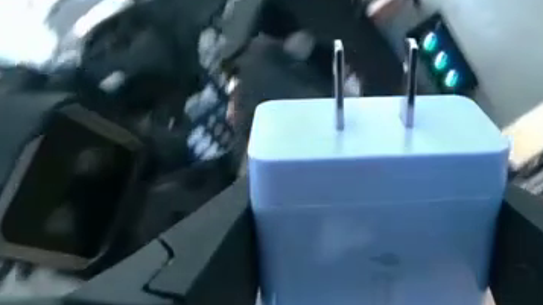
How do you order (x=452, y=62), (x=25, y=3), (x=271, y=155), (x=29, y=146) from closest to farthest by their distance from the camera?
(x=271, y=155) → (x=29, y=146) → (x=452, y=62) → (x=25, y=3)

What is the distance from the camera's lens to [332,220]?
0.084 metres

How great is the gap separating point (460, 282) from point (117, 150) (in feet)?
0.426

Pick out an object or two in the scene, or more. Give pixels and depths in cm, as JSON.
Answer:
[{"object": "lavender plug adapter", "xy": [374, 234], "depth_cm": 8.5}]

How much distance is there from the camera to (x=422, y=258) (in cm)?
8.7

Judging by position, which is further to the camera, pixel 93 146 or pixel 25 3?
pixel 25 3

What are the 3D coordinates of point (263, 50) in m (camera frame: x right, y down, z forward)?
(-0.002, -0.038, 0.184)

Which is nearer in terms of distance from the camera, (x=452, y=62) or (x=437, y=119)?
(x=437, y=119)

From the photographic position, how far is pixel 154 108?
26.2cm

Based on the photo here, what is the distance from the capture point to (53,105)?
0.164 metres

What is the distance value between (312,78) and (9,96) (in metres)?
0.105

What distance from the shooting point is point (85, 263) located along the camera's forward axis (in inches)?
6.92

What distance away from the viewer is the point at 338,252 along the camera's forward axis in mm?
87

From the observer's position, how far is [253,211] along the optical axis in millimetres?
91

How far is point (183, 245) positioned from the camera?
0.248 feet

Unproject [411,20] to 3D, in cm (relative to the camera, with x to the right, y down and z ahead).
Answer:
(74.0, -69.8, 249.5)

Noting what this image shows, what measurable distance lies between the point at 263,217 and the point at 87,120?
10.9cm

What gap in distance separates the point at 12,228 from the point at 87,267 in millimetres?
27
